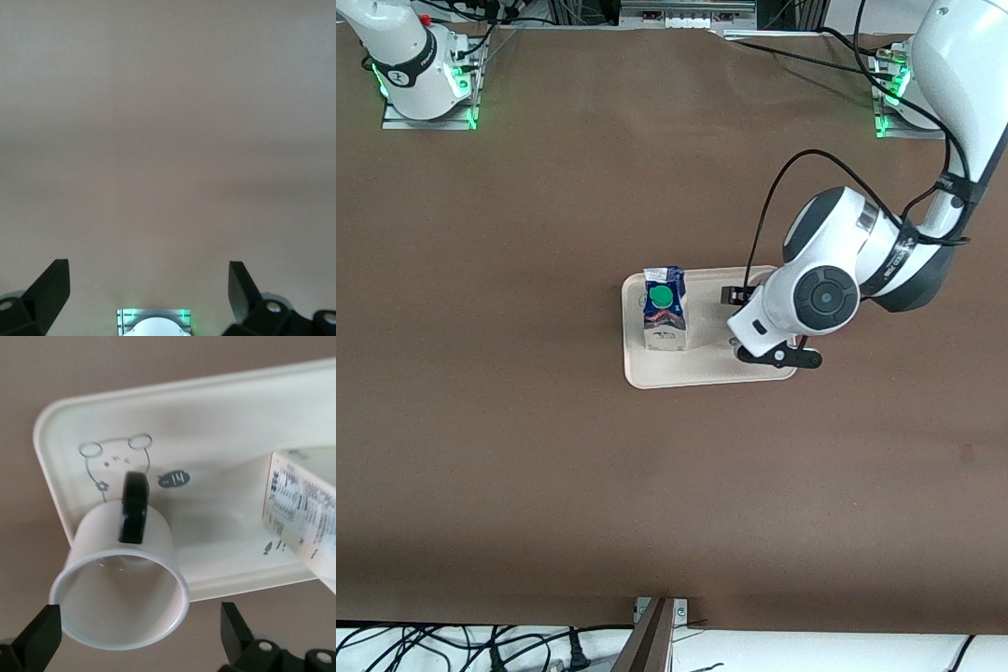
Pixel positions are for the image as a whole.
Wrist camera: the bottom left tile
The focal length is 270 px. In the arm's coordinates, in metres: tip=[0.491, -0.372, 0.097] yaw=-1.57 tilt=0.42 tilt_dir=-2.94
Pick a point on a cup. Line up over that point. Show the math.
Cup: pixel (119, 583)
Where the gripper would land: (138, 519)
Gap right in the image ≈ -0.021 m
Gap up in the image ≈ -0.047 m
Image right, in the arm's axes = (cos(yaw), sin(yaw)) = (cos(-1.57), sin(-1.57)) = (0.001, -1.000)
Image up, in the arm's axes = (-sin(yaw), cos(yaw)) = (1.000, 0.001)
Move = gap right × image right + gap up × image up = -0.021 × (0.001, -1.000) + (-0.047) × (1.000, 0.001) = (-0.047, 0.021) m
Goal = tip + move = (0.491, -0.372) + (-0.047, 0.021) = (0.444, -0.351) m
Distance to move = √((-0.047)² + 0.021²) = 0.051 m
Lined up to begin with (within 0.02 m)? 0.051 ≥ 0.02, so no
